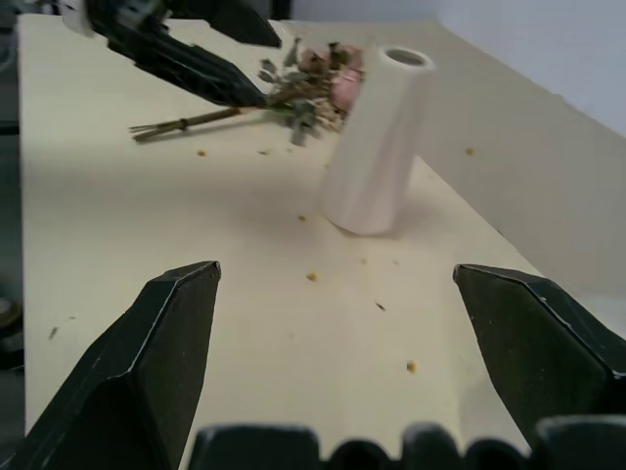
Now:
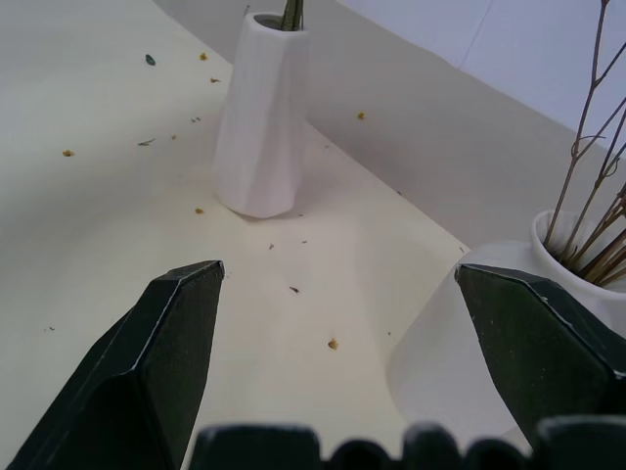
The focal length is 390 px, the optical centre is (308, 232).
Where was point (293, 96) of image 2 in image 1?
[410, 125]
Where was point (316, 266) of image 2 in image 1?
[404, 289]
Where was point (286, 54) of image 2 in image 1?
[409, 86]
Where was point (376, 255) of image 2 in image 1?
hidden
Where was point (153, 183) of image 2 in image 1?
[267, 188]
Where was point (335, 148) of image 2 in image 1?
[439, 179]
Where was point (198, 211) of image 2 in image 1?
[300, 218]
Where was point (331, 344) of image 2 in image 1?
[409, 366]
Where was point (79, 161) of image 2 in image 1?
[210, 161]
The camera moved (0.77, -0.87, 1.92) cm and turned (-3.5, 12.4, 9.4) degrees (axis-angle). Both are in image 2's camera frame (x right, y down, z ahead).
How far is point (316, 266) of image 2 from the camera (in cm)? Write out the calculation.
Same point in image 1: (404, 289)
Lens distortion: small
With the camera's turn undone = (404, 289) rotated by (3.5, -12.4, -9.4) degrees = (323, 254)
Disparity in y = 254 − 266 = -12 px
Pixels from centre = 254 − 232 = 22 px
Depth = (focal length × move down − pixels from centre × move ahead) / disparity = (390 × (-0.87) − 22 × 1.92) / (-12) = (-339.3 − 42.24) / (-12) = -381.54 / (-12) = 31.8 cm
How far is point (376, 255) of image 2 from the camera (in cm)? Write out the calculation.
Same point in image 1: hidden, so can't triangulate
Depth by eye ≈ 34.0 cm
